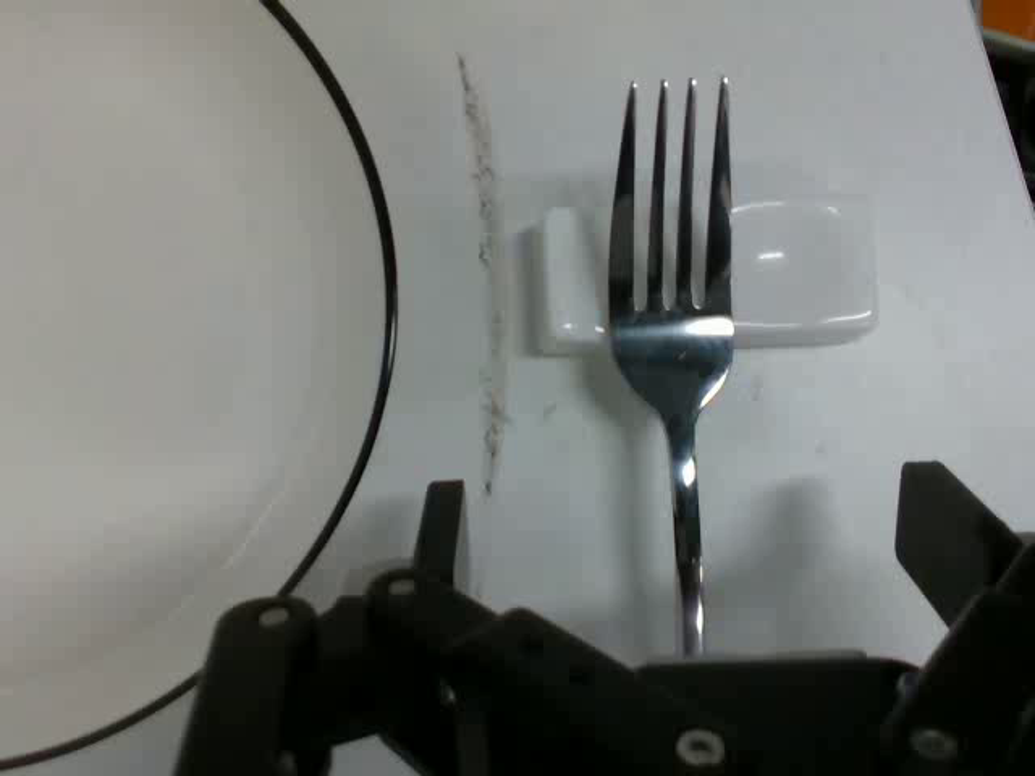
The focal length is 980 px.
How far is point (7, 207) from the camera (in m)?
0.224
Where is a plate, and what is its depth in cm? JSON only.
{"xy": [199, 262], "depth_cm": 22.5}
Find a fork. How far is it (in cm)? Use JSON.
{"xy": [670, 348], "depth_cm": 22.1}
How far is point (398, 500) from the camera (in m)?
0.231
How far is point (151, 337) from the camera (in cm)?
22.5
